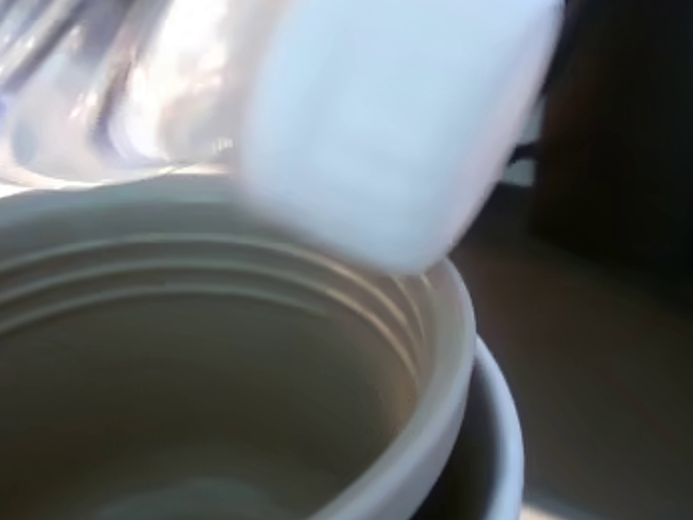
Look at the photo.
Prompt: Estimate the true distance between the point at [682, 277] and the point at [578, 258].
Response: 4 cm

Prompt: Estimate the true distance between the point at [622, 361] and the point at [616, 453].
Response: 4 cm

Prompt: Estimate the true distance between the point at [600, 449] and the point at [686, 497].
Response: 2 cm

